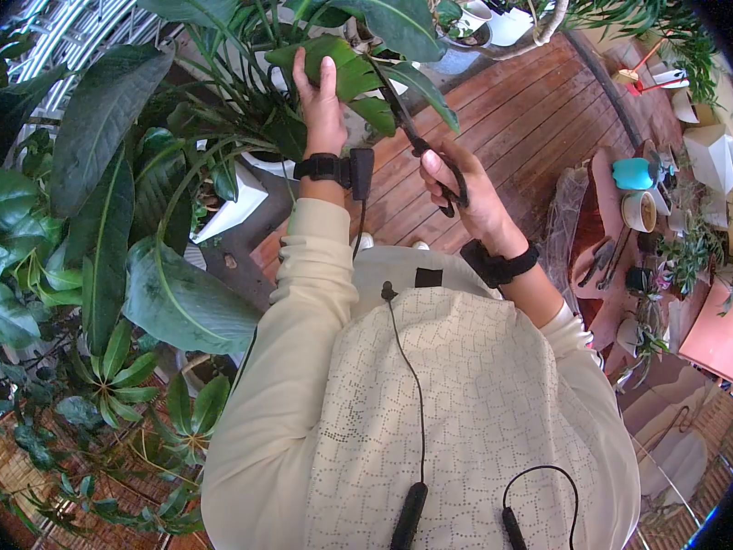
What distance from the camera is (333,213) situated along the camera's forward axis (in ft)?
1.079

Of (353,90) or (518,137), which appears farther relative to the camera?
(518,137)

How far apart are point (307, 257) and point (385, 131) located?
0.567 ft

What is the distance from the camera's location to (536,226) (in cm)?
130.9

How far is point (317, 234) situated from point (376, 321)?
0.118 metres

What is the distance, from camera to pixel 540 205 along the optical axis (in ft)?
4.237

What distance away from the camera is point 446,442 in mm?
175

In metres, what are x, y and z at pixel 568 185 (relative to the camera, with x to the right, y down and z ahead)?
(1.056, -0.461, 1.133)

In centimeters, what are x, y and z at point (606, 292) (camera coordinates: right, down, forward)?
(108.3, 7.7, 91.9)

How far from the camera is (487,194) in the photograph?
0.262 meters

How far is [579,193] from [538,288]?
122.4cm

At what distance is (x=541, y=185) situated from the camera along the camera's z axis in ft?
4.180

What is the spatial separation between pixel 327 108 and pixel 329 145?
0.050 meters

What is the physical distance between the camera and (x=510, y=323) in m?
0.303

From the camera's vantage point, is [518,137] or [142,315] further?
[518,137]

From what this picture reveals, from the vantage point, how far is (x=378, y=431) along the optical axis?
174mm

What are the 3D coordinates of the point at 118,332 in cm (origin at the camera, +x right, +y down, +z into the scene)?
(-60.0, 14.1, 47.5)

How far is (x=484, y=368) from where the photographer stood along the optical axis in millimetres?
254

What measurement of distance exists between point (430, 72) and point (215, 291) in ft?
4.906

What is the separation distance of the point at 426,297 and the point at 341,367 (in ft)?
0.415
